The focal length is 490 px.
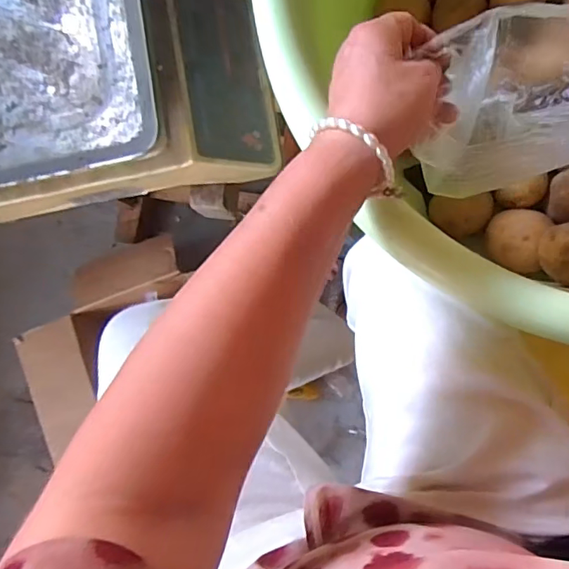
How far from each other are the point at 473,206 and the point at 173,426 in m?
0.37

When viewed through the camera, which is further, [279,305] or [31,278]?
[31,278]

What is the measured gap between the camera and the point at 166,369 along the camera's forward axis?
242 millimetres

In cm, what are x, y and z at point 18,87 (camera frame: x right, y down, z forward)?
(-23.5, -18.3, 54.7)

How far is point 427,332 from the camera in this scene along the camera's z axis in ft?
1.24

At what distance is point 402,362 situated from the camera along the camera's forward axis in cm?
39.3

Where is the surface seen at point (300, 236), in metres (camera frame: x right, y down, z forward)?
(0.012, -0.024, 0.258)

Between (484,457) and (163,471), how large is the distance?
0.22 meters

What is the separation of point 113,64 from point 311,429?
64.5 cm

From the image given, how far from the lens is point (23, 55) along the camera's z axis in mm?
544

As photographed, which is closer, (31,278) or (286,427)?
(286,427)

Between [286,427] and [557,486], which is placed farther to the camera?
[286,427]

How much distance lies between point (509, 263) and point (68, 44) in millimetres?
465

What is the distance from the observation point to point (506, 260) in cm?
45.3

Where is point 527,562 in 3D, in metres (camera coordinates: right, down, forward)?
(0.097, 0.110, 0.173)

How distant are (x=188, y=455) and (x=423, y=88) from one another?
22.6 centimetres

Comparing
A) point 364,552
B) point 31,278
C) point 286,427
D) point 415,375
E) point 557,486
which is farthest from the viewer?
point 31,278

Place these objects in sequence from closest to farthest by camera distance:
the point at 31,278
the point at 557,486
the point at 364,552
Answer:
the point at 364,552
the point at 557,486
the point at 31,278

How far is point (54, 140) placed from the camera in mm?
530

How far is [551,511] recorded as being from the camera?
1.003 feet

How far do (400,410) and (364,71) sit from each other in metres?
0.25

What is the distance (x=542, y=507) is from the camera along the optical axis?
306 mm

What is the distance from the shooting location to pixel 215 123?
1.742 ft
